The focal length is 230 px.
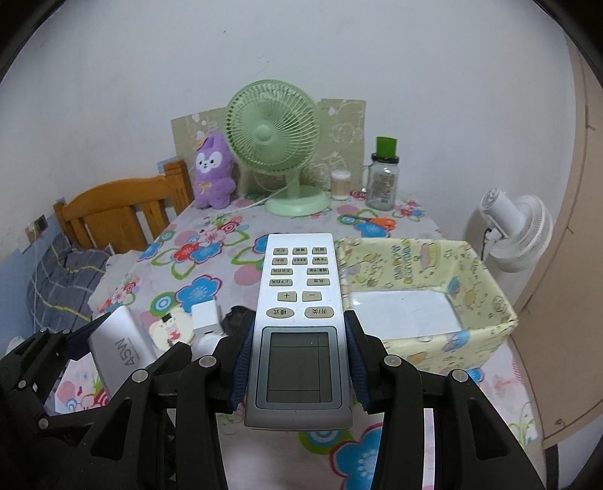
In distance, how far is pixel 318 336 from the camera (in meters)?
0.101

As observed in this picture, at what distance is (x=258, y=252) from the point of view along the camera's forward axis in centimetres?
44.1

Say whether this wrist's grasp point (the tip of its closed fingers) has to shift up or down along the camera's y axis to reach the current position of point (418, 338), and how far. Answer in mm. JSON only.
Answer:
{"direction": "down", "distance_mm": 29}

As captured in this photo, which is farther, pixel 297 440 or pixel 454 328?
pixel 454 328

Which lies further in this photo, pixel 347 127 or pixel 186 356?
pixel 347 127

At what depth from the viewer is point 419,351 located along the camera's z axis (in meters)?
0.162

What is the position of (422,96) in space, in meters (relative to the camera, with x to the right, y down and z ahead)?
(0.353, -0.464, 0.477)

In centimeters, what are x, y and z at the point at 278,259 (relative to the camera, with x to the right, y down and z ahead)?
(-1.3, 0.1, 13.7)

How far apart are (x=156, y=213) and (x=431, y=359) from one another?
0.892 meters

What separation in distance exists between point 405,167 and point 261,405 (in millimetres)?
722

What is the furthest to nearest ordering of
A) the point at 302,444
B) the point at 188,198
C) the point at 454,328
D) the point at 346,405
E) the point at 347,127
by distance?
1. the point at 188,198
2. the point at 347,127
3. the point at 454,328
4. the point at 302,444
5. the point at 346,405

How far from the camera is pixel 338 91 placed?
0.509m

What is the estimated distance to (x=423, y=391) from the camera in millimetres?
64

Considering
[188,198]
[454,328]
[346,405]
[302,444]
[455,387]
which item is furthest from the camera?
[188,198]

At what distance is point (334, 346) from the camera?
0.096 metres

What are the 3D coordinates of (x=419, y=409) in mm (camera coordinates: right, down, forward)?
(36, 45, 51)

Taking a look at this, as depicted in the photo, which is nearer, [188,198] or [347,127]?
[347,127]

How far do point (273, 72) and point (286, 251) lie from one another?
24.02 inches

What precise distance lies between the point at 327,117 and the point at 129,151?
27.43 inches

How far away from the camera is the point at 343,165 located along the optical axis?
64.0 centimetres

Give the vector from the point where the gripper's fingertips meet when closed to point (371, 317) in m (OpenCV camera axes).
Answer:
(0.094, 0.043, 0.165)

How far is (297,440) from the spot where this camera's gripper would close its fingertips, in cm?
15.5

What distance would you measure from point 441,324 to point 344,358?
259 mm

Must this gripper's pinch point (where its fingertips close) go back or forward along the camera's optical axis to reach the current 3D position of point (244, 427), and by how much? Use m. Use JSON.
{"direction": "forward", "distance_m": 0.063}

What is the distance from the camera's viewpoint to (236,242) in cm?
47.5

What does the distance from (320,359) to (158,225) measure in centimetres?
87.5

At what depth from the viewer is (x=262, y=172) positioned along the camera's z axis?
1.632 ft
